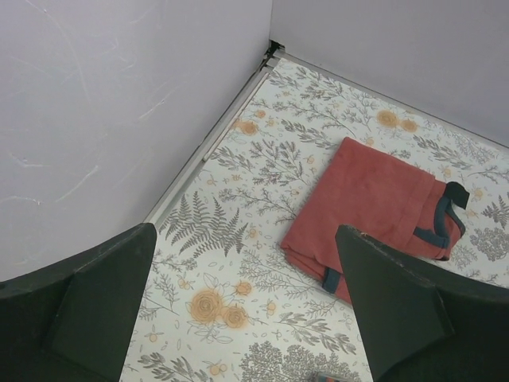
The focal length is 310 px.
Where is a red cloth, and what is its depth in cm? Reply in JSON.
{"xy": [370, 191], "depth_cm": 46.9}
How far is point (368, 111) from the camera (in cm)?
57.6
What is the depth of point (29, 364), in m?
0.068
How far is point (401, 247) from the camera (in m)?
0.437
